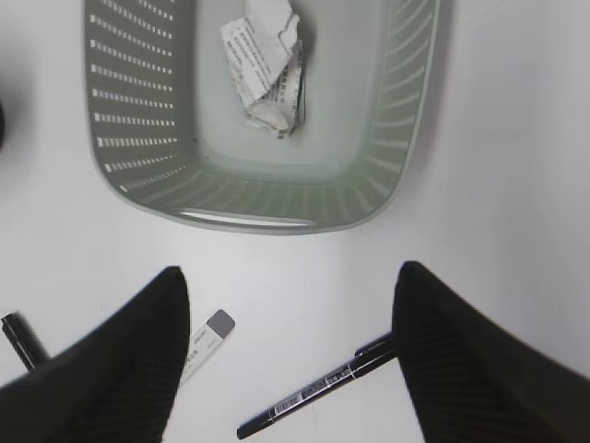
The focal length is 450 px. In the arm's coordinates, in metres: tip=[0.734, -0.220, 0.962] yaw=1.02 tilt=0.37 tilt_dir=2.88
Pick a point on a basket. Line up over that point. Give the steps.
Basket: at (250, 197)
Going straight down, the gripper lands at: (316, 223)
Gap right in the image ≈ -0.037 m
Gap up in the image ≈ 0.020 m
Image right, in the arm's axes = (cos(yaw), sin(yaw)) = (cos(1.02), sin(1.02)) = (0.523, 0.852)
Image up, in the arm's axes = (-sin(yaw), cos(yaw)) = (-0.852, 0.523)
Move = gap right * image right + gap up * image up = -0.037 * (0.523, 0.852) + 0.020 * (-0.852, 0.523) = (-0.036, -0.021) m
Goal = tip + move = (0.734, -0.220) + (-0.036, -0.021) = (0.698, -0.241) m
Length of the move = sqrt((-0.036)^2 + (-0.021)^2) = 0.042 m
Lined up before the move (within 0.02 m)? 0.042 >= 0.02, so no
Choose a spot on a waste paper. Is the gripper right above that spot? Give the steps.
Waste paper: at (268, 65)
Going straight down, the gripper lands at: (316, 223)
Gap right in the image ≈ -0.030 m
Gap up in the image ≈ 0.101 m
Image right, in the arm's axes = (cos(yaw), sin(yaw)) = (cos(1.02), sin(1.02)) = (0.523, 0.852)
Image up, in the arm's axes = (-sin(yaw), cos(yaw)) = (-0.852, 0.523)
Move = gap right * image right + gap up * image up = -0.030 * (0.523, 0.852) + 0.101 * (-0.852, 0.523) = (-0.102, 0.027) m
Goal = tip + move = (0.734, -0.220) + (-0.102, 0.027) = (0.632, -0.193) m
Length of the move = sqrt((-0.102)^2 + 0.027^2) = 0.106 m
Lined up (within 0.02 m)? 0.106 >= 0.02, so no
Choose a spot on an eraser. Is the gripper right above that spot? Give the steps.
Eraser: at (207, 342)
Going straight down, the gripper lands at: (316, 223)
Gap right in the image ≈ -0.073 m
Gap up in the image ≈ -0.079 m
Image right, in the arm's axes = (cos(yaw), sin(yaw)) = (cos(1.02), sin(1.02)) = (0.523, 0.852)
Image up, in the arm's axes = (-sin(yaw), cos(yaw)) = (-0.852, 0.523)
Move = gap right * image right + gap up * image up = -0.073 * (0.523, 0.852) + (-0.079) * (-0.852, 0.523) = (0.029, -0.104) m
Goal = tip + move = (0.734, -0.220) + (0.029, -0.104) = (0.763, -0.324) m
Length of the move = sqrt(0.029^2 + (-0.104)^2) = 0.108 m
Lined up (within 0.02 m)? 0.108 >= 0.02, so no
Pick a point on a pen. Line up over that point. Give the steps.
Pen: at (318, 389)
Going straight down, the gripper lands at: (316, 223)
Gap right in the image ≈ 0.000 m
Gap up in the image ≈ -0.111 m
Image right, in the arm's axes = (cos(yaw), sin(yaw)) = (cos(1.02), sin(1.02)) = (0.523, 0.852)
Image up, in the arm's axes = (-sin(yaw), cos(yaw)) = (-0.852, 0.523)
Move = gap right * image right + gap up * image up = 0.000 * (0.523, 0.852) + (-0.111) * (-0.852, 0.523) = (0.095, -0.058) m
Goal = tip + move = (0.734, -0.220) + (0.095, -0.058) = (0.829, -0.278) m
Length of the move = sqrt(0.095^2 + (-0.058)^2) = 0.111 m
Lined up before the move (within 0.02 m)? 0.111 >= 0.02, so no
